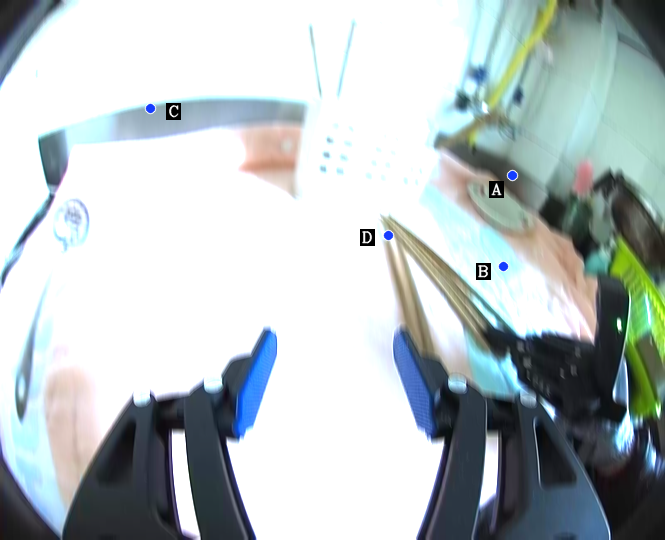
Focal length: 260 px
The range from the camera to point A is 572mm.
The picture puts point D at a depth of 319mm.
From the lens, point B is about 348mm away.
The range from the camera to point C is 252mm.
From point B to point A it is 419mm.
